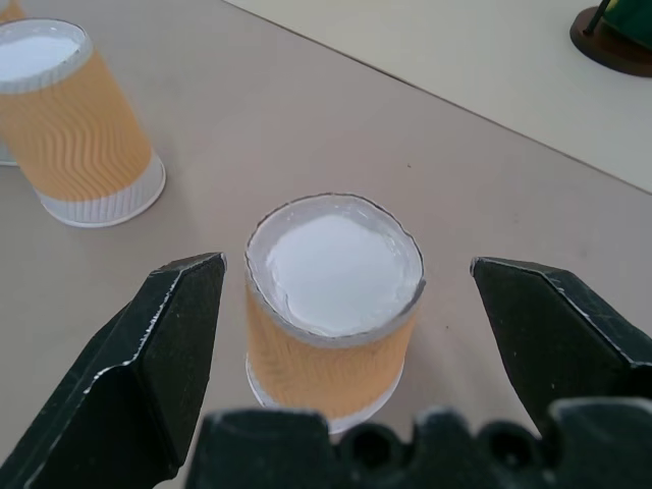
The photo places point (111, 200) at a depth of 22.5cm.
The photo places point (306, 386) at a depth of 13.5cm.
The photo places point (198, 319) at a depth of 8.2cm.
